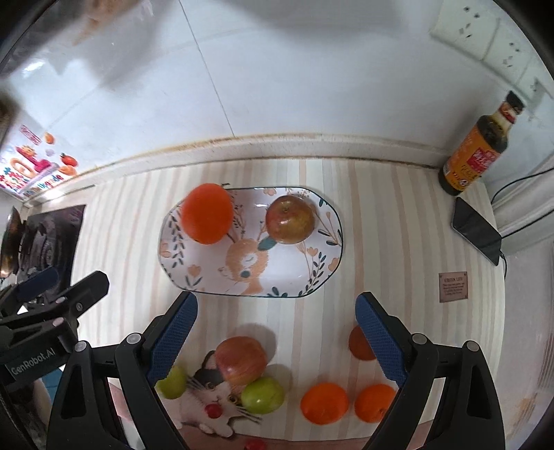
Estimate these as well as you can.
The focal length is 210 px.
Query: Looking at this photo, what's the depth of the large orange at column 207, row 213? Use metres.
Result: 0.26
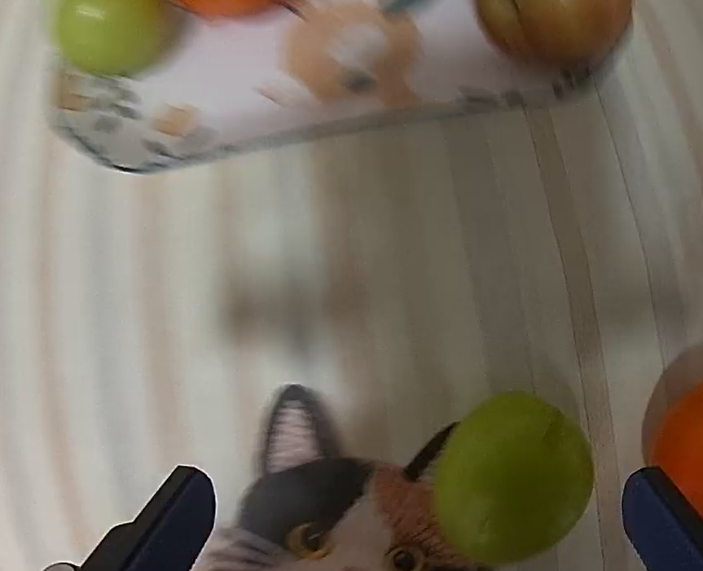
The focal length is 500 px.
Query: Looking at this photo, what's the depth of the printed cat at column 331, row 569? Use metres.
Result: 0.18
